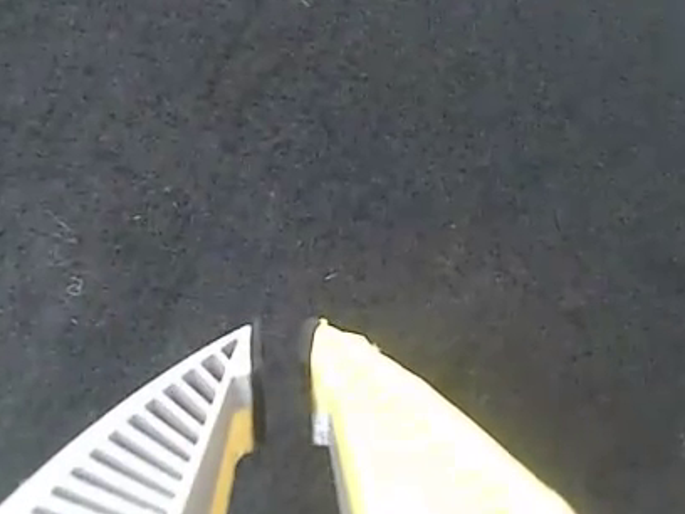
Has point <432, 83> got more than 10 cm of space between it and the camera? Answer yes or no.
yes
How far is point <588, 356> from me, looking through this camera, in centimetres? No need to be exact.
21 cm
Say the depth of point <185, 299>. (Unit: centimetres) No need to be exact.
19 cm
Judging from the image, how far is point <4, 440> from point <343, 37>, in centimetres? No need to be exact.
15 cm
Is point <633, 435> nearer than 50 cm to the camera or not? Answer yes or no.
yes
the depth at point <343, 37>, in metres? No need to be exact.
0.23 m
